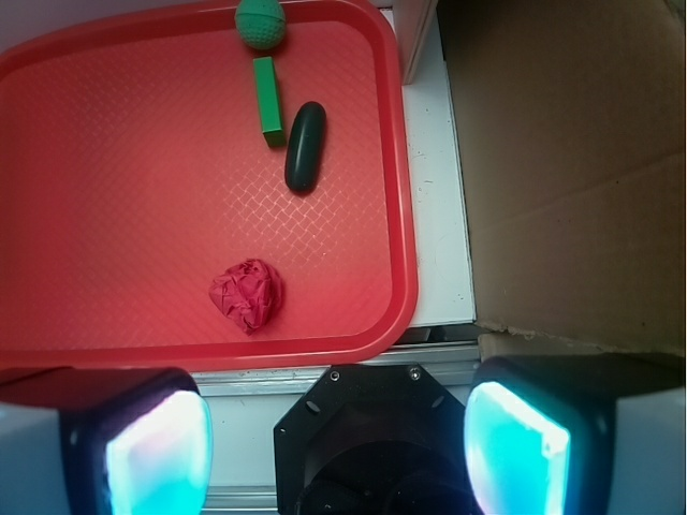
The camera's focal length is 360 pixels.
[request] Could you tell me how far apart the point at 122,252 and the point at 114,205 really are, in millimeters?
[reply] 42mm
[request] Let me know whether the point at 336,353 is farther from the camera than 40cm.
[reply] no
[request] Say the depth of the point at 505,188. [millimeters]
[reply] 225mm
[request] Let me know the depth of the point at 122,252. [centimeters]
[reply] 29cm
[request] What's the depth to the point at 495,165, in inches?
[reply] 9in
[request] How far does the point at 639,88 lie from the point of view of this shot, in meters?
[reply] 0.12m
